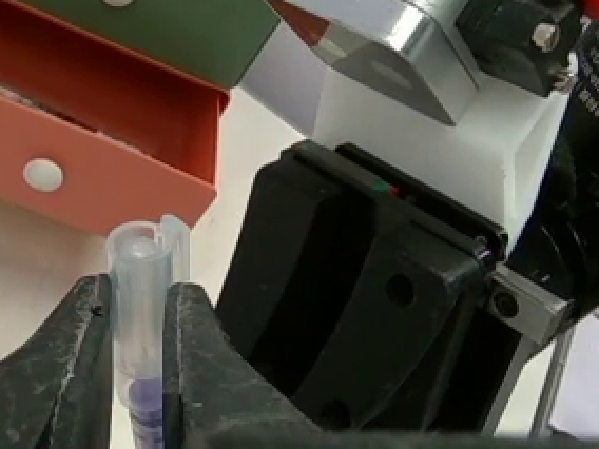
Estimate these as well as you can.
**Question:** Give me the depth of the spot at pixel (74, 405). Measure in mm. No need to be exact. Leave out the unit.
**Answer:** 91

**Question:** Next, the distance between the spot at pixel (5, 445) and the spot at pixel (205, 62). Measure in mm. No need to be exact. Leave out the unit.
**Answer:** 436

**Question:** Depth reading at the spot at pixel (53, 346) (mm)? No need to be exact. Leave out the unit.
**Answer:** 106

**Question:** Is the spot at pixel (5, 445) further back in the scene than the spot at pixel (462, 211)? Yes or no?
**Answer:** no

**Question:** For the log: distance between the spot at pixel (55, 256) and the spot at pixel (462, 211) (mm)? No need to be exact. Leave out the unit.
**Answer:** 406

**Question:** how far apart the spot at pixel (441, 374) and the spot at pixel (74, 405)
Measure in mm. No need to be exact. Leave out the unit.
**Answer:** 117

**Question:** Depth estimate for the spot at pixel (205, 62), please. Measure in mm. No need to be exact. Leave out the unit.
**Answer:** 492

